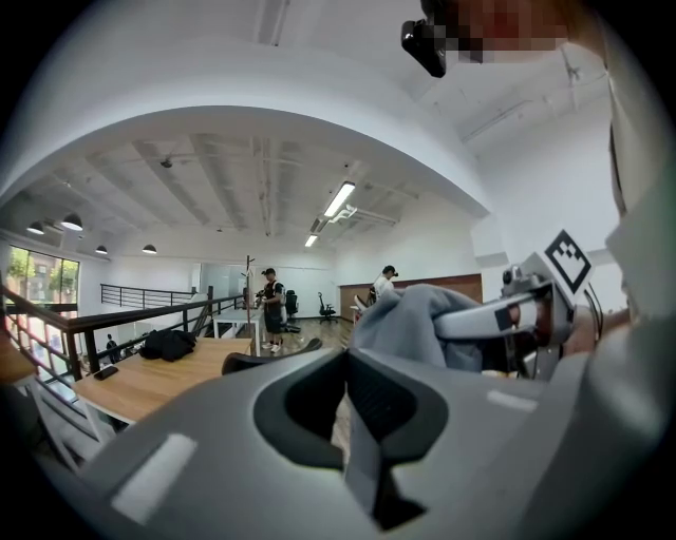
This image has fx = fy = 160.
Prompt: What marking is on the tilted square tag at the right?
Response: A black-and-white blocky square code

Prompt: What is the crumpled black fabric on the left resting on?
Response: The crumpled black fabric is on the light wooden tabletop.

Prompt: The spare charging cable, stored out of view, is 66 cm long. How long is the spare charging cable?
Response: The spare charging cable is 66 cm long.

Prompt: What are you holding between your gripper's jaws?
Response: Nothing

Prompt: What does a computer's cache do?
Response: A cache keeps frequently used data close at hand so it can be accessed faster.

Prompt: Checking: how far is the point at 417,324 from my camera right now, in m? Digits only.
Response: 0.14

